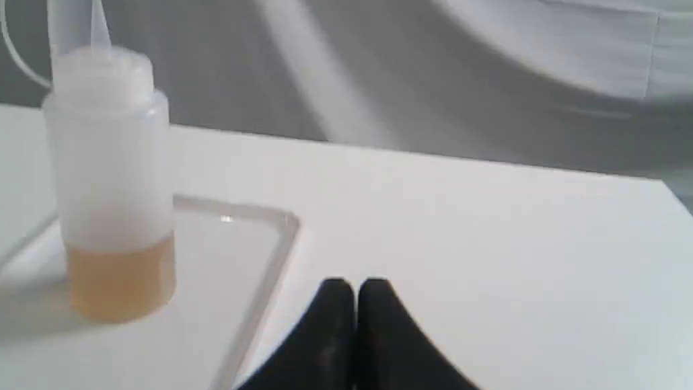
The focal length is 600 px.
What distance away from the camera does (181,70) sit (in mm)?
1153

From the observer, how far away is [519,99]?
1180 millimetres

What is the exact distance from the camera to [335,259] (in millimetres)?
493

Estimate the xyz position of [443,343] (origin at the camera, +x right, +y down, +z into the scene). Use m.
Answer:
(0.067, 0.102, 0.415)

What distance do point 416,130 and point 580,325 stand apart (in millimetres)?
791

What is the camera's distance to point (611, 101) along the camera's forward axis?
3.890ft

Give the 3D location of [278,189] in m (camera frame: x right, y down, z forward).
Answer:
(-0.067, -0.005, 0.595)

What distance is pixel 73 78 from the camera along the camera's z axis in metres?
0.322

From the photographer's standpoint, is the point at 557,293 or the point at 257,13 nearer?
the point at 557,293

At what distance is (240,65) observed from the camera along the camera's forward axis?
114.3 centimetres

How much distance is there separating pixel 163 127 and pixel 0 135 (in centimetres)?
35.8

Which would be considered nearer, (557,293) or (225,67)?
(557,293)

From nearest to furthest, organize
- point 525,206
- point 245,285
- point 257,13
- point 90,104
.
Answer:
point 90,104 < point 245,285 < point 525,206 < point 257,13

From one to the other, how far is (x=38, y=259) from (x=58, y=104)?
0.550 feet

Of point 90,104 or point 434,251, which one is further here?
point 434,251

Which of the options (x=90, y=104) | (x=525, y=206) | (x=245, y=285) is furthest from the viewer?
(x=525, y=206)

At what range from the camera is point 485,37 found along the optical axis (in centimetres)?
112.7

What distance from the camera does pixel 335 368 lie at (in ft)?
0.270

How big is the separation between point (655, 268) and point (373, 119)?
2.389 feet

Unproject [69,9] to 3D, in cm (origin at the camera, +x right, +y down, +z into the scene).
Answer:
(-50.7, -34.0, 111.4)

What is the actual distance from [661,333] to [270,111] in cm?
87.0

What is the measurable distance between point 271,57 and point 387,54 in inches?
8.65

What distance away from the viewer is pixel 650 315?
0.470 m
